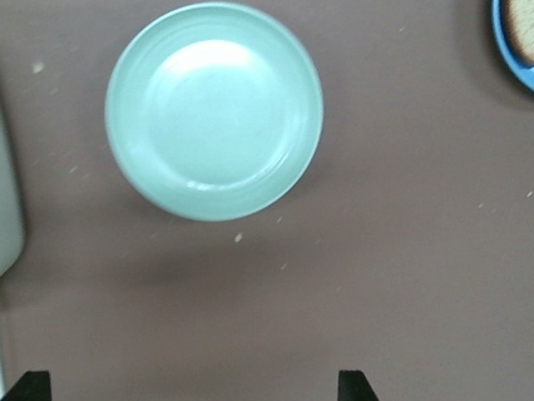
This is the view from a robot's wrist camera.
| gripper advance to level with the pale mint-green plate at pixel column 216, row 100 | 31.2 cm |
| Up/down to aim the fingers at the pale mint-green plate at pixel column 216, row 100 (camera frame) | up |
